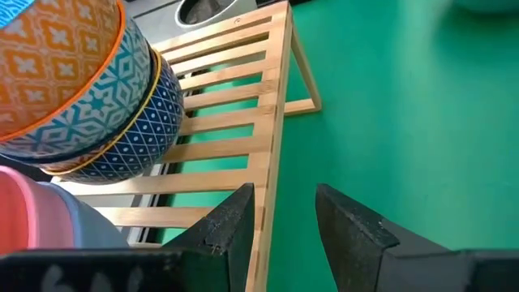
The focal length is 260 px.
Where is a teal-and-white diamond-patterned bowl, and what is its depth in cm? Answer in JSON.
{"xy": [103, 108], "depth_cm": 14.2}
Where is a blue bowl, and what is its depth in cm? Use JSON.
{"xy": [96, 234], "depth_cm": 13.1}
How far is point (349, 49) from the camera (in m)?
0.43
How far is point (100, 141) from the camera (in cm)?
15.4
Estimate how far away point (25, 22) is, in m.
0.11
